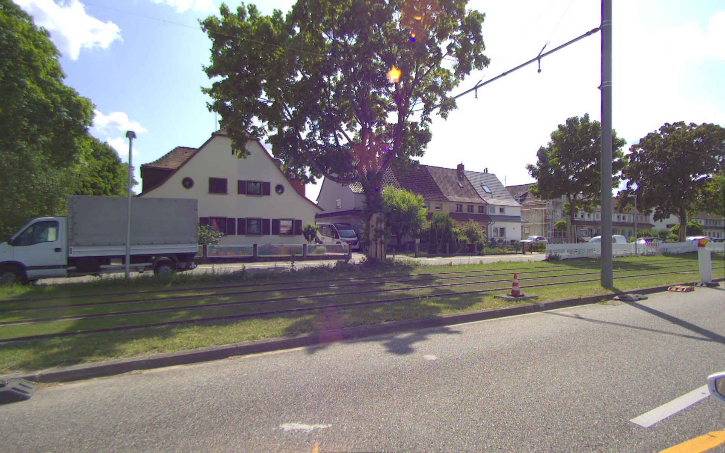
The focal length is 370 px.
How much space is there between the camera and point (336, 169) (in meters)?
17.2

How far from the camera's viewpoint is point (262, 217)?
28.7m

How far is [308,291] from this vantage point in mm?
9870

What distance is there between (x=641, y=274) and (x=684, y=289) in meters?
3.94

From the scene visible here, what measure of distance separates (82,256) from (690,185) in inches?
1941

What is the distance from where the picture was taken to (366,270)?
15118 mm

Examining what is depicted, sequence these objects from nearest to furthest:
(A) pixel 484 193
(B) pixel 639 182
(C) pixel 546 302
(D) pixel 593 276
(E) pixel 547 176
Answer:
(C) pixel 546 302 → (D) pixel 593 276 → (E) pixel 547 176 → (B) pixel 639 182 → (A) pixel 484 193

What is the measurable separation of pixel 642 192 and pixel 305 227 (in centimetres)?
3057

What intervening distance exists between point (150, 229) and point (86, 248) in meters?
1.88

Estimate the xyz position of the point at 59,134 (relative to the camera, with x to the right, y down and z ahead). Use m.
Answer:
(-9.56, -2.85, 11.63)

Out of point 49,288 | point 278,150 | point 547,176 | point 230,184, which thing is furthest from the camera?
point 230,184

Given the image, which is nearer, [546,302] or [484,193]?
[546,302]

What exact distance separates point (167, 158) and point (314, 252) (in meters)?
13.7

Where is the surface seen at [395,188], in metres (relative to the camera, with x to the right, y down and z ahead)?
(2.94, -3.77, 36.08)

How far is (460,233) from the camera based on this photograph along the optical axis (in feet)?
106

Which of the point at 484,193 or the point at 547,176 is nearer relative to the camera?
the point at 547,176

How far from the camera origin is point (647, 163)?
1373 inches

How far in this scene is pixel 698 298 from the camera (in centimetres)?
906

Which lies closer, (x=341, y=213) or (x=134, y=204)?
(x=134, y=204)

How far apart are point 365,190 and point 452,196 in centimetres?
2882

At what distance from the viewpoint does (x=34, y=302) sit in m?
8.31

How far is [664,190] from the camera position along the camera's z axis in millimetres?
32886

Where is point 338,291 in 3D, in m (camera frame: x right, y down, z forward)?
(-0.70, 1.58, 9.77)
